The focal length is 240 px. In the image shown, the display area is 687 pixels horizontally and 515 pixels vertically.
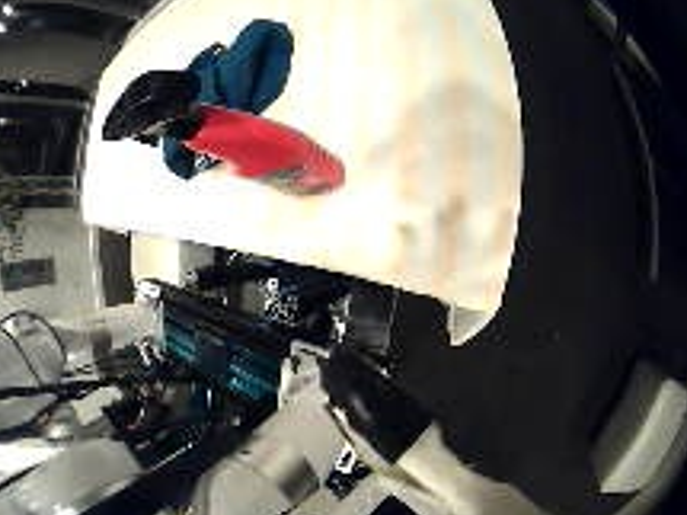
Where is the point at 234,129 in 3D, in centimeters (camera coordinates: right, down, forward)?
(-8.0, -10.6, 17.4)

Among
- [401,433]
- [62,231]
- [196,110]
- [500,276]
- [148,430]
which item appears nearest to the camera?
[401,433]

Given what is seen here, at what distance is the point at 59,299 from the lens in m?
1.573

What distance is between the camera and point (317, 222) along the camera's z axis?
1.223 feet

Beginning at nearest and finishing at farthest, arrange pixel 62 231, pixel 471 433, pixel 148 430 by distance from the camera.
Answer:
pixel 148 430 < pixel 471 433 < pixel 62 231

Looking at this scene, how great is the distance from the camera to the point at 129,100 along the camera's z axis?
0.342 ft

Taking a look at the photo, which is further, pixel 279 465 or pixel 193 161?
pixel 193 161

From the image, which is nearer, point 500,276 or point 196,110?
point 196,110

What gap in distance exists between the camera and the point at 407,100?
0.317 meters

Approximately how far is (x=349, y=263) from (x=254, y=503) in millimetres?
304

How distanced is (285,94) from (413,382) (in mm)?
1084

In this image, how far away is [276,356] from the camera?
34.4 centimetres

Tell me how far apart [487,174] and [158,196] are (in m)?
0.691

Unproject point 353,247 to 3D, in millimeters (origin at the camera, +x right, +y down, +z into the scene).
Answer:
(14, -14, 356)

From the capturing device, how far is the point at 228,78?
32.7 centimetres

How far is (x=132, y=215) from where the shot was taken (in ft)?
1.868

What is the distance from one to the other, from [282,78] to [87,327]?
1.991 ft

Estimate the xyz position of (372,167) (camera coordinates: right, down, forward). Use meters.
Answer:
(0.043, -0.123, 0.340)

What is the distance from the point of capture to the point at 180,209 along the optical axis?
0.484 metres

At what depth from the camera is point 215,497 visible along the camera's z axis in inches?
4.39

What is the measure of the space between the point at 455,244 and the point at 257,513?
0.344 m

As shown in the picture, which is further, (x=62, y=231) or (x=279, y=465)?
(x=62, y=231)

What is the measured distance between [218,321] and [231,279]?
0.172m
